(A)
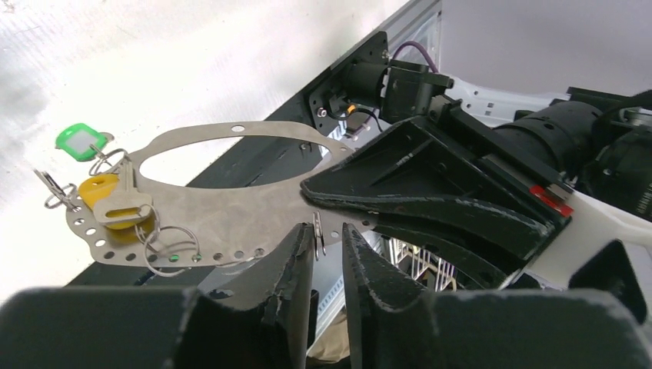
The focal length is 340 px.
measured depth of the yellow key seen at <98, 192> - 17.1 centimeters.
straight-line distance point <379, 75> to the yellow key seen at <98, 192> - 37.7 centimeters.
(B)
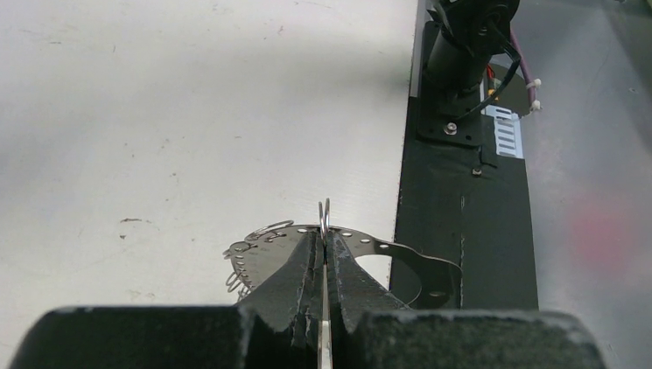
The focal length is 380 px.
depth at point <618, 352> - 30.2 centimeters.
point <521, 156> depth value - 40.2 centimeters.
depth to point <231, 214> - 34.4 centimeters.
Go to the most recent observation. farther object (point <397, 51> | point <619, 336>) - Point <397, 51>.
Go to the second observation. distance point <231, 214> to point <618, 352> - 34.6 centimeters.
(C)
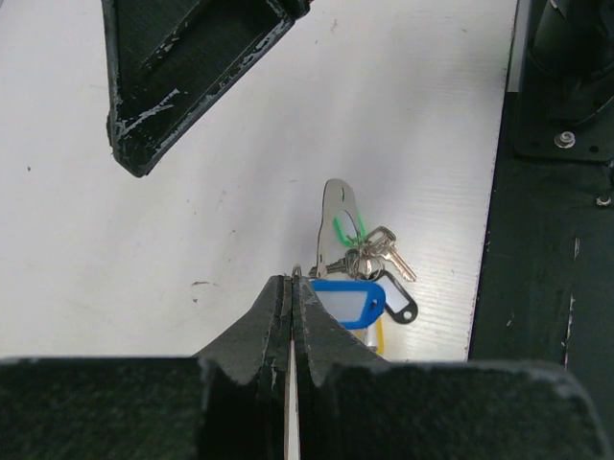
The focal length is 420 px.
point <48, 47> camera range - 52.9 centimeters.
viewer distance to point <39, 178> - 46.8 centimeters.
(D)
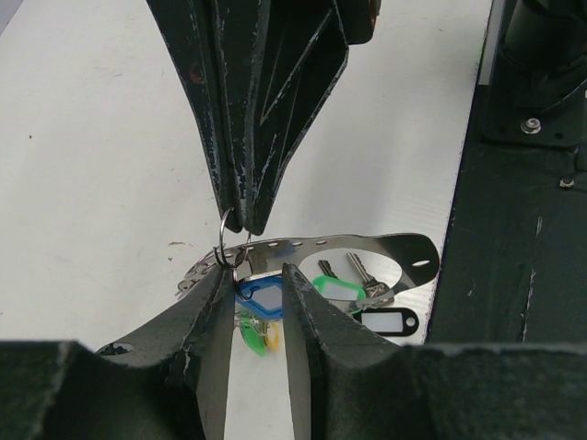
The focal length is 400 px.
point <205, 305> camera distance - 9.7 centimeters.
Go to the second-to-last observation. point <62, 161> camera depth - 46.6 centimeters.
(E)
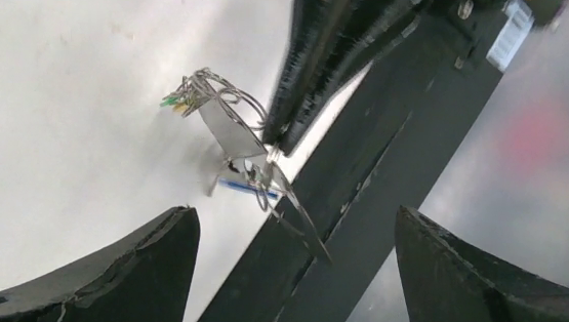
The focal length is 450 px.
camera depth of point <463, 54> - 45.6 centimeters.
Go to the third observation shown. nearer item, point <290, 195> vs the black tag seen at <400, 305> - The black tag seen at <400, 305>.
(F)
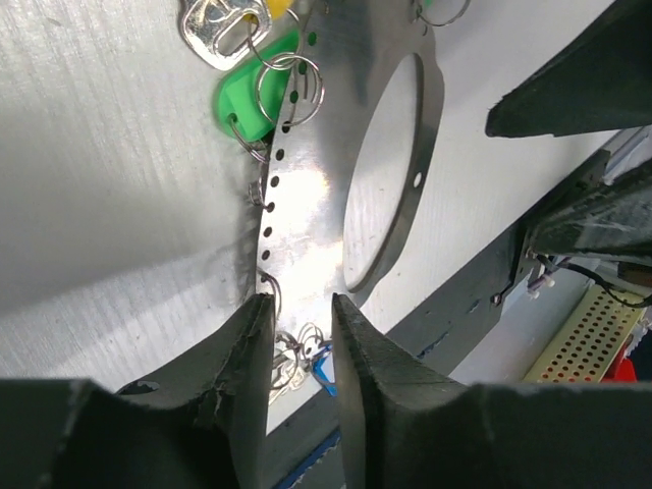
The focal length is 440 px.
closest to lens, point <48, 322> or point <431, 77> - Point <48, 322>.
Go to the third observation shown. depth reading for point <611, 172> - 31.8 centimeters.
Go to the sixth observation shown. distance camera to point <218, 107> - 13.7 centimeters.
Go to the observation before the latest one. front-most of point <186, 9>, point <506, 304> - Point <506, 304>.
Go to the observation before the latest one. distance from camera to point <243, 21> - 40.0 centimeters.
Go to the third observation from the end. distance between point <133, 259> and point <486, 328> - 31.4 centimeters.
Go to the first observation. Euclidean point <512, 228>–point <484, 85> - 64.5 centimeters.
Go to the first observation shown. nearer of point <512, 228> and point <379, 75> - Point <512, 228>.
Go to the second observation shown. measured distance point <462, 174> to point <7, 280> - 41.0 centimeters.
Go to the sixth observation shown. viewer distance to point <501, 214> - 35.3 centimeters.
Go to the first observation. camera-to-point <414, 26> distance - 61.4 centimeters.
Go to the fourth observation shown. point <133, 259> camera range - 38.6 centimeters.
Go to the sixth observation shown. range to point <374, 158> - 20.7 centimeters.
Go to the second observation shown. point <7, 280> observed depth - 30.1 centimeters.
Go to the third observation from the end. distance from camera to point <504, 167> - 34.5 centimeters.
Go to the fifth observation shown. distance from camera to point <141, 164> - 38.6 centimeters.
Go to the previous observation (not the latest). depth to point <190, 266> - 14.0 centimeters.
